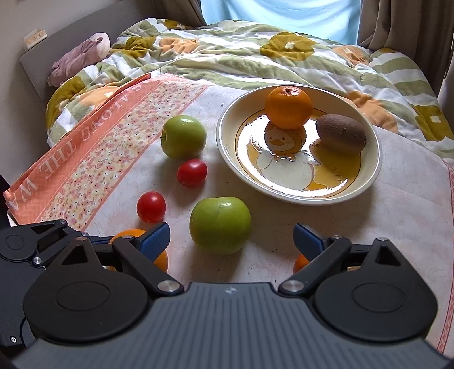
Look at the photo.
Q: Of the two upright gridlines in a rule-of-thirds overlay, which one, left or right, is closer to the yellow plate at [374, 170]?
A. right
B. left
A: A.
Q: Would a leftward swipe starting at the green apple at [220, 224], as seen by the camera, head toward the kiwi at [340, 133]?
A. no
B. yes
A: A.
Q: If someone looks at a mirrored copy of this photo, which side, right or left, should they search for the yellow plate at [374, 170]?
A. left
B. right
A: A.
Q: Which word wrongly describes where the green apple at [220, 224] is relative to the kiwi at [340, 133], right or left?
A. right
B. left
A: A.
